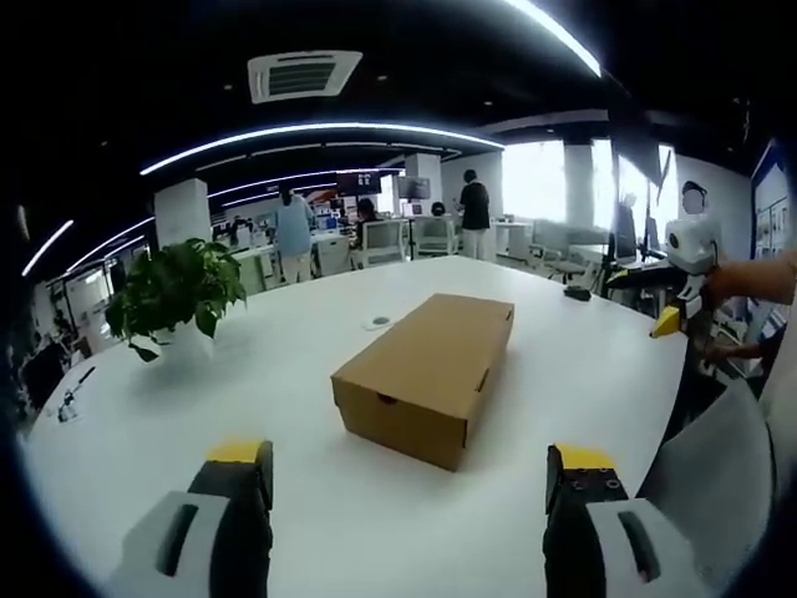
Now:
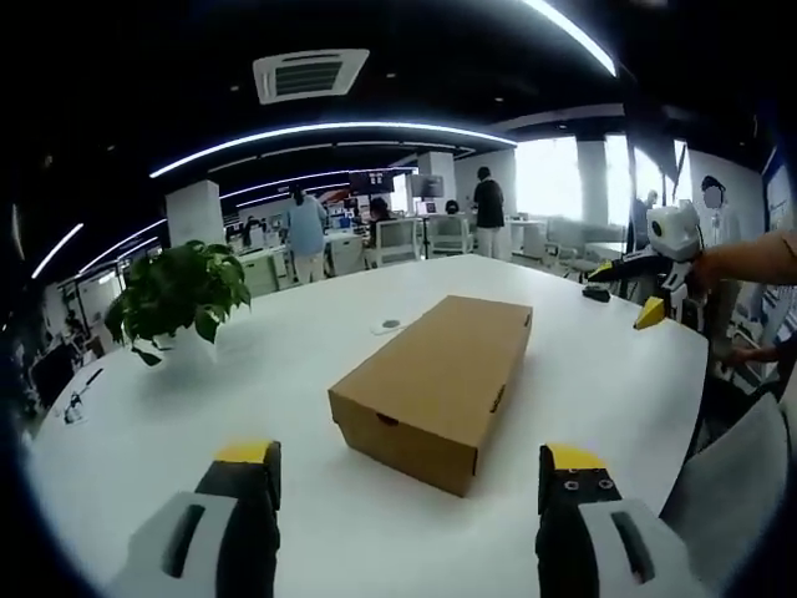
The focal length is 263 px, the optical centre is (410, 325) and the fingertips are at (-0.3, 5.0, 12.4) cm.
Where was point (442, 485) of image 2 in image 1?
[435, 461]
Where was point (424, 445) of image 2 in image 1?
[417, 425]
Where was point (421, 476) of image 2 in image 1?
[415, 453]
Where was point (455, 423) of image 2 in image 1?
[447, 398]
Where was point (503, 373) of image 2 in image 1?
[487, 358]
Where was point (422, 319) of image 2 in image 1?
[411, 315]
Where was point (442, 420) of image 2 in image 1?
[436, 396]
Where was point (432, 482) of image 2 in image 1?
[425, 459]
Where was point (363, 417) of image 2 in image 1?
[361, 401]
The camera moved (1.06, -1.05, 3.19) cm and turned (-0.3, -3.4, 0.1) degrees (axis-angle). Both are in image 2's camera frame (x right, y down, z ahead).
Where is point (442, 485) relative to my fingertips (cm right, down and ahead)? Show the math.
Same point in image 1: (435, 461)
Lens distortion: too large to triangulate
Depth ≈ 22.2 cm
Right of the camera ≈ 3.1 cm
Down from the camera ≈ 15.6 cm
Offset = (right, down, depth) - fingertips = (3.1, 15.6, 22.2) - (-0.3, 5.0, 12.4) = (3.4, 10.6, 9.8) cm
Between the fingers? no
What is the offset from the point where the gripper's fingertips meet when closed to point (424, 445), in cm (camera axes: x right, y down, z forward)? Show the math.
Same point in image 1: (417, 425)
Lens distortion: too large to triangulate
Depth ≈ 20.4 cm
Right of the camera ≈ 1.1 cm
Down from the camera ≈ 10.0 cm
Offset = (right, down, depth) - fingertips = (1.1, 10.0, 20.4) - (-0.3, 5.0, 12.4) = (1.4, 5.0, 8.0) cm
Between the fingers? no
